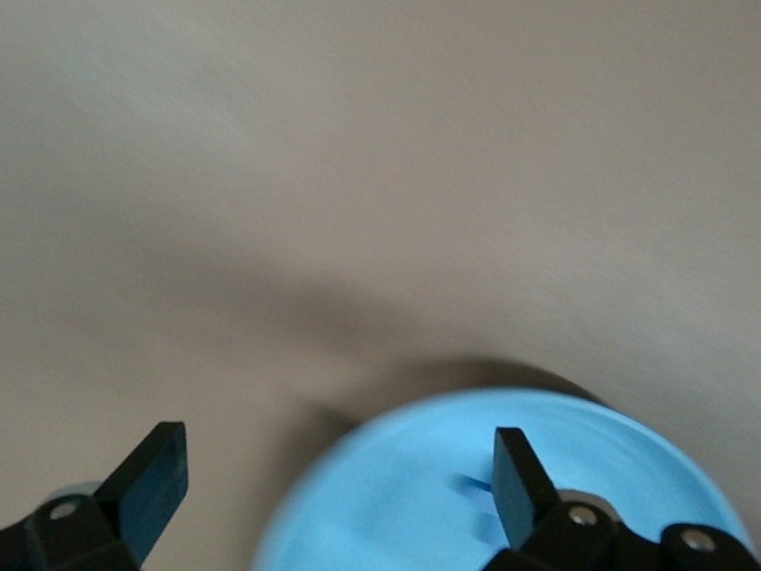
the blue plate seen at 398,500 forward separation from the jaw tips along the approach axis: 5cm
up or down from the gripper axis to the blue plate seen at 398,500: down
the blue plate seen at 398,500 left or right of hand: right
